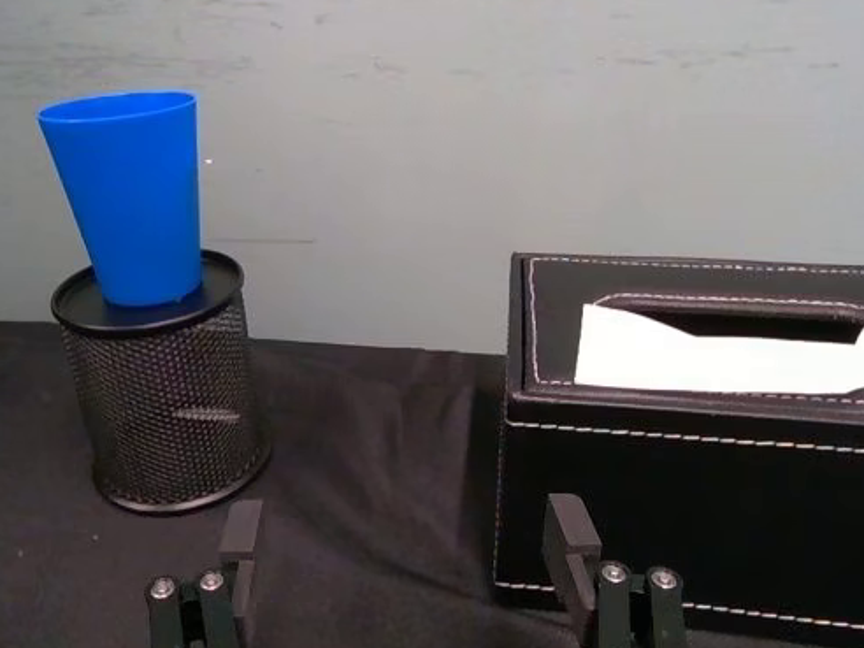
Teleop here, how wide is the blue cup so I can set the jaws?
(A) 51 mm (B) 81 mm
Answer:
A
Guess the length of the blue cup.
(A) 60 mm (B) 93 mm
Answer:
B
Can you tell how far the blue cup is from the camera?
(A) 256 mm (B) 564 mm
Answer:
A
